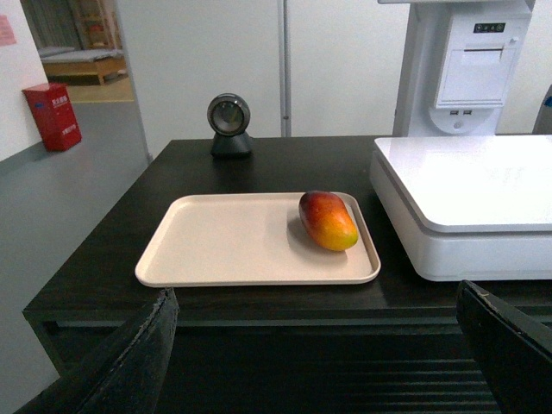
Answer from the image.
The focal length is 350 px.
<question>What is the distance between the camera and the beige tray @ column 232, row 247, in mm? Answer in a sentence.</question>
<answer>The distance from the camera to the beige tray @ column 232, row 247 is 484 mm.</answer>
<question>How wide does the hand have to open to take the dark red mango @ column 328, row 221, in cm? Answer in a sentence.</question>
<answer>The real width of the dark red mango @ column 328, row 221 is roughly 6 cm.</answer>
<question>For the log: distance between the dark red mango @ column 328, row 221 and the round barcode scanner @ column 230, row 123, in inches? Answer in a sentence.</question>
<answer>The estimated distance from the round barcode scanner @ column 230, row 123 to the dark red mango @ column 328, row 221 is 16 in.</answer>
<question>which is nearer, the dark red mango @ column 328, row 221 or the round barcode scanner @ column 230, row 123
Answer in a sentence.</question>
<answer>Depth-wise, of the dark red mango @ column 328, row 221 and the round barcode scanner @ column 230, row 123, the nearer is the dark red mango.</answer>
